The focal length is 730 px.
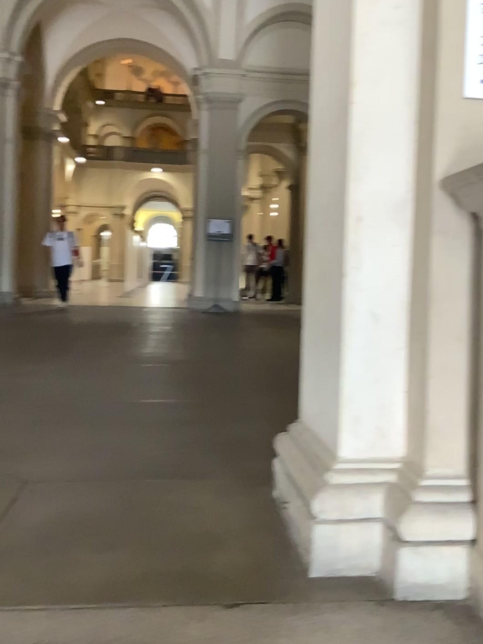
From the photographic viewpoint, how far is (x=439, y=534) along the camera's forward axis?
69.8 inches

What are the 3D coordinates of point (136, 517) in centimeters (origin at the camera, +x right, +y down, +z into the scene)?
(-32, 59, 228)

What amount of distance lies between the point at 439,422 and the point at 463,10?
1049 mm

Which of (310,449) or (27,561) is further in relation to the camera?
(310,449)

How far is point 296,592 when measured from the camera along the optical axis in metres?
1.81

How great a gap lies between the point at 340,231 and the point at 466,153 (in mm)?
380

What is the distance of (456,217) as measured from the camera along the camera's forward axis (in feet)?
5.96

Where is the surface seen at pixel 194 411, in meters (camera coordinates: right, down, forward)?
(-0.25, 0.48, 3.95)

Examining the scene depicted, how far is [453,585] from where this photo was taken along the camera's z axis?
5.71 ft

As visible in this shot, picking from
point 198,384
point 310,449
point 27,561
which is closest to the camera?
point 27,561

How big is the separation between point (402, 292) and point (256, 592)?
0.84m

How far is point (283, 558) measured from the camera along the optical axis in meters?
2.02

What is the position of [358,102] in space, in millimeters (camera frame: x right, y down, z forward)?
(312, -588, 1906)

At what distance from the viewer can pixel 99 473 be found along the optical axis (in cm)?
274

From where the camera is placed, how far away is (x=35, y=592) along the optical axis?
5.77ft

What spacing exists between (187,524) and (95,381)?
263cm

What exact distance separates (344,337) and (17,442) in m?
1.81

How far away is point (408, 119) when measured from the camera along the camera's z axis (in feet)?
6.30

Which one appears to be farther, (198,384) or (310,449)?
(198,384)

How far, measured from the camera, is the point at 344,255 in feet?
6.34

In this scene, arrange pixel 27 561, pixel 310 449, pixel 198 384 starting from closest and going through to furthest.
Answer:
pixel 27 561
pixel 310 449
pixel 198 384

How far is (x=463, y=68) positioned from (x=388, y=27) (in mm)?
249
